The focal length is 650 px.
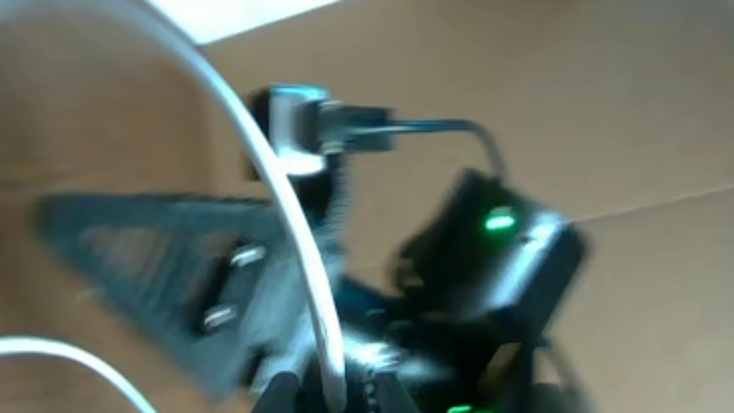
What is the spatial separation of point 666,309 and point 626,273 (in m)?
0.062

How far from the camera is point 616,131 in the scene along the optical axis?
0.872 meters

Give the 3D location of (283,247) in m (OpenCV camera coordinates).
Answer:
(-0.027, 0.013, 0.209)

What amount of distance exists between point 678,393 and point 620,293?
132mm

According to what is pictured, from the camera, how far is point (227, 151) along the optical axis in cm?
101.0

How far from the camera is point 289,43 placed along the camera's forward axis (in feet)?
3.326

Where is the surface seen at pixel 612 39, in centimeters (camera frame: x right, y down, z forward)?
(33.3, -22.9, 89.2)

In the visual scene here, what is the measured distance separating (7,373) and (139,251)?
0.402 metres

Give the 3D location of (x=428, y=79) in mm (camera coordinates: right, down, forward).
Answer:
(88, -187, 951)

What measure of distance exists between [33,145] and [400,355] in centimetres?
46.6

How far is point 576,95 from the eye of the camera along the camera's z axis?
89.3 cm

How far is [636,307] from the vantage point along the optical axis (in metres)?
0.834

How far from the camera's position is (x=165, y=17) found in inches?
37.12

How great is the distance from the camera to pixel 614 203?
859 millimetres

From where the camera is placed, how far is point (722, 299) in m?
0.811

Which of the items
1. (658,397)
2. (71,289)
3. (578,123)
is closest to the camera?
(71,289)

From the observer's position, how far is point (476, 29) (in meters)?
0.944

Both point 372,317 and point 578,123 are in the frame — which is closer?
point 372,317

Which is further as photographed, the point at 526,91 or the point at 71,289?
the point at 526,91

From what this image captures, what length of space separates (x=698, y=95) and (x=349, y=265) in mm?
515

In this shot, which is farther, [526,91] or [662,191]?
[526,91]

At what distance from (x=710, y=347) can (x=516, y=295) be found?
2.088 feet

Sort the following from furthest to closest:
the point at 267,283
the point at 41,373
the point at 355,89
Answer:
1. the point at 355,89
2. the point at 41,373
3. the point at 267,283
